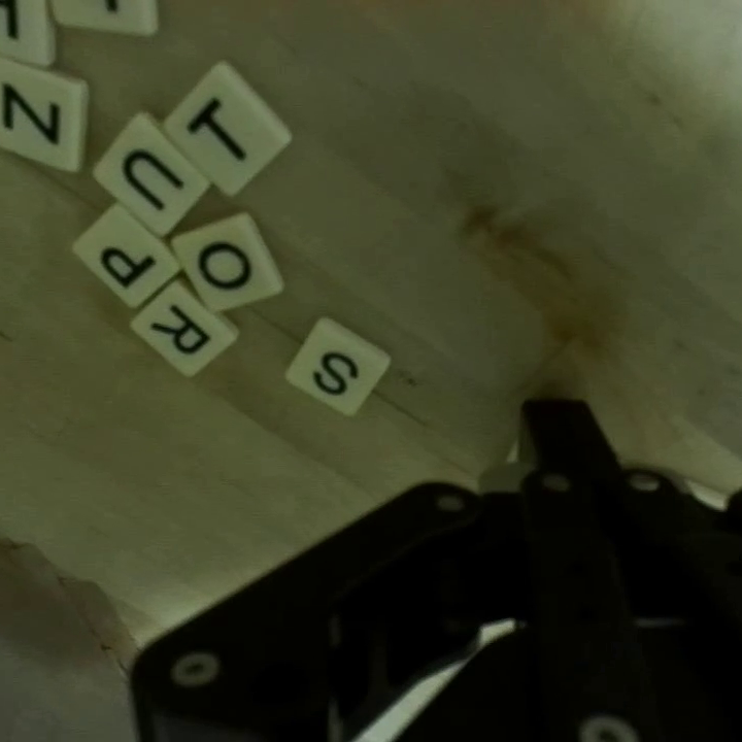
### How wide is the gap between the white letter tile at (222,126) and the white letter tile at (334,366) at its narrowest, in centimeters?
3.3 cm

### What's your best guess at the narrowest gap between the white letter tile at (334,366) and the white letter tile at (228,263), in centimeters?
1.1 cm

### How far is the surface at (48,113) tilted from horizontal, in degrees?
2 degrees

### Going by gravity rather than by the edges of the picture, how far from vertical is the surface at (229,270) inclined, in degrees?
88 degrees

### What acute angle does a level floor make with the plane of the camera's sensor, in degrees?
35 degrees

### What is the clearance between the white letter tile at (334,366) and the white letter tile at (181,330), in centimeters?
1.4 cm

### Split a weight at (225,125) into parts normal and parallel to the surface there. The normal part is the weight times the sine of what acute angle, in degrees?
88 degrees

